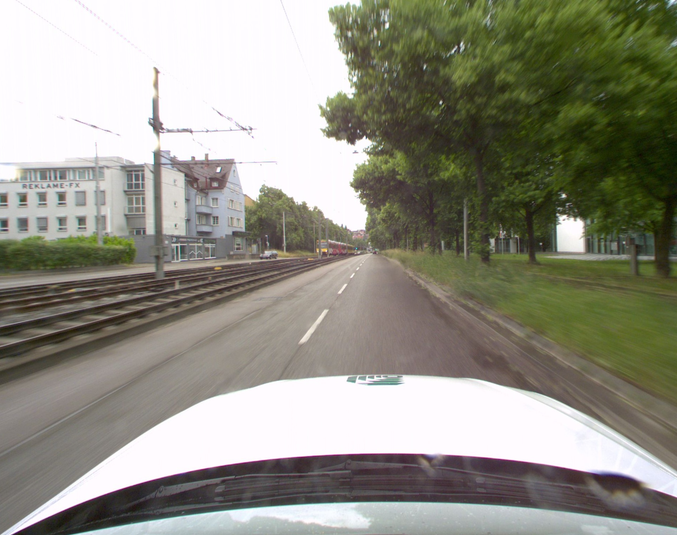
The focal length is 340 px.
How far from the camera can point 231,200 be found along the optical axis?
61957 millimetres

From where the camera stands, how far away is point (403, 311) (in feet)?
26.3

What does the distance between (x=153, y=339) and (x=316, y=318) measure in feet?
9.89

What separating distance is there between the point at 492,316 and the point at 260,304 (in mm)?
5989

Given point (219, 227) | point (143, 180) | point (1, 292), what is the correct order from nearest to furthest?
point (1, 292) < point (143, 180) < point (219, 227)

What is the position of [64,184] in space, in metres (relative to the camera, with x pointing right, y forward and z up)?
(-33.48, 45.30, 10.27)

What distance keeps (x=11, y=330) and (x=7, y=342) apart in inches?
29.6

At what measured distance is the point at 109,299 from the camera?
11350mm

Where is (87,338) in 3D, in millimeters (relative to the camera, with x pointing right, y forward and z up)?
(-3822, 5782, -1059)

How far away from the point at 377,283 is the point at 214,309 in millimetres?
7233

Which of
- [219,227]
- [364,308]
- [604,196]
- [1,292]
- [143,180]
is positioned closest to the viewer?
[364,308]

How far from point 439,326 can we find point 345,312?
8.15 ft

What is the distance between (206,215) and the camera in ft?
194

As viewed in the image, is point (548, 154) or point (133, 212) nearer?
point (548, 154)

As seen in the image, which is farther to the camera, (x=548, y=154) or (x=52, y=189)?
(x=52, y=189)

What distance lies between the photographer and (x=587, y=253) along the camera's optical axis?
4428cm

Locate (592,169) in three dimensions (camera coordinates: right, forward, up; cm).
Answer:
(912, 1124, 345)

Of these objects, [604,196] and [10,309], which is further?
[604,196]

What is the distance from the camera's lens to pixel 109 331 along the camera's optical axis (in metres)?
6.93

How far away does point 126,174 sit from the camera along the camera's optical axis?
4720 centimetres

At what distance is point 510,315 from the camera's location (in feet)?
19.5

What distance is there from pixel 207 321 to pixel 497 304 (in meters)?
5.98

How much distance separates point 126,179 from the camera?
4736 centimetres
